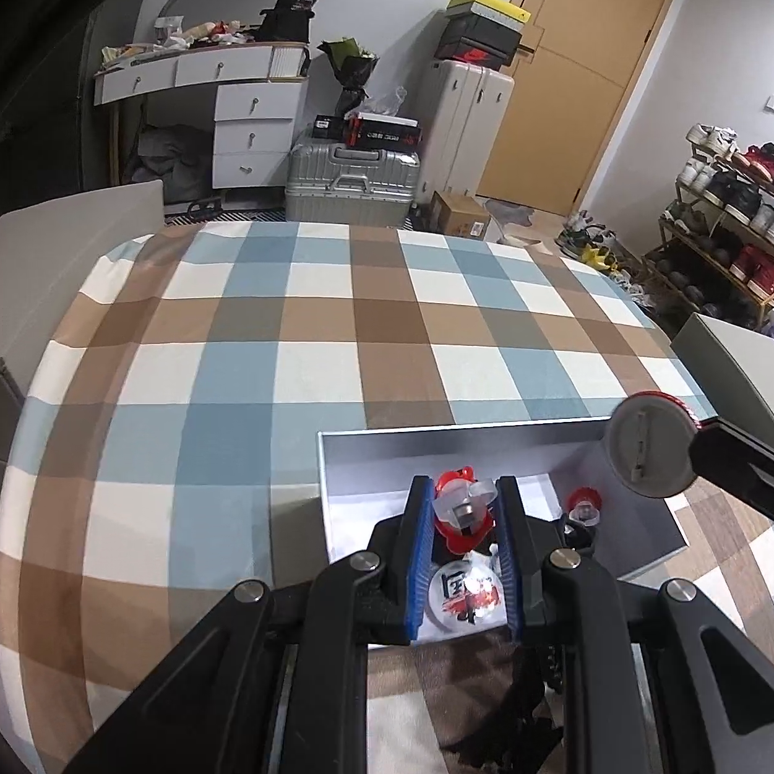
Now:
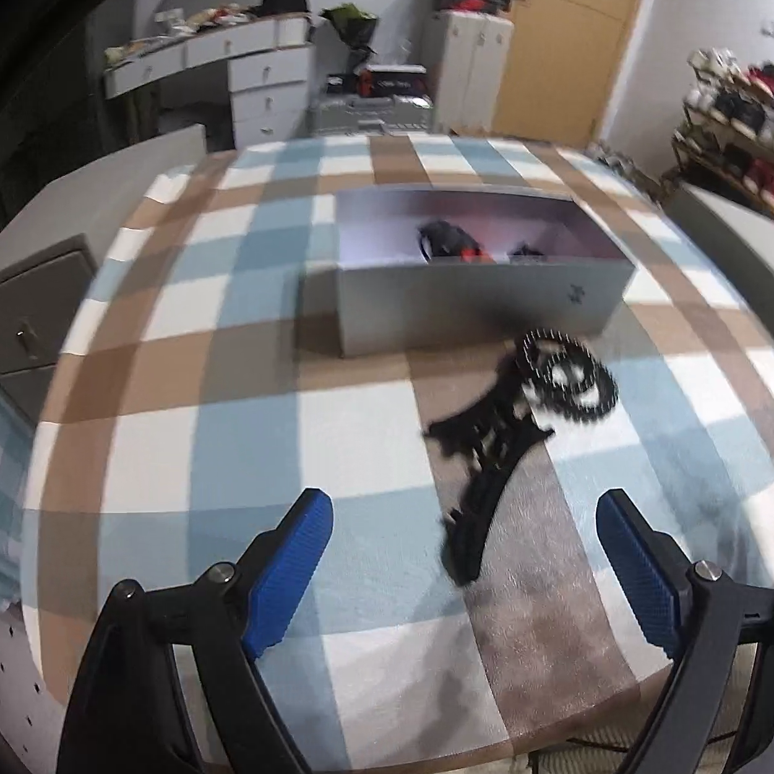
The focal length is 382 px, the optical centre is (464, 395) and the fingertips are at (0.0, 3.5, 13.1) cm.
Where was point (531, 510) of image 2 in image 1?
out of view
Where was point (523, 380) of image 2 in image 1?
[544, 680]
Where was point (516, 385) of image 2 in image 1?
[538, 686]
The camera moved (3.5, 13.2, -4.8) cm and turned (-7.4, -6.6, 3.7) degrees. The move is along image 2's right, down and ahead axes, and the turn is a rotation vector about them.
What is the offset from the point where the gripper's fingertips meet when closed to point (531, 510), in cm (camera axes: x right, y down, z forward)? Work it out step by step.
In image 1: out of view, so can't triangulate
Estimated depth ≈ 17.7 cm
Right of the camera ≈ 3.2 cm
Down from the camera ≈ 5.6 cm
Offset = (right, down, depth) - fingertips = (3.2, 5.6, 17.7) - (0.0, 3.5, 13.1) = (3.2, 2.1, 4.6) cm
Would closing now pinch that exact spot? no
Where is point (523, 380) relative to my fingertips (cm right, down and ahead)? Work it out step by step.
In image 1: (544, 680)
Lens distortion: too large to triangulate
Estimated depth ≈ 21.4 cm
Right of the camera = (x - centre x) * depth / focal length = (523 - 464) * 21.4 / 382 = 3.3 cm
Down from the camera = (y - centre y) * depth / focal length = (380 - 395) * 21.4 / 382 = -0.8 cm
Offset = (right, down, depth) - fingertips = (3.3, -0.8, 21.4) - (0.0, 3.5, 13.1) = (3.3, -4.3, 8.3) cm
Would closing now pinch that exact spot? no
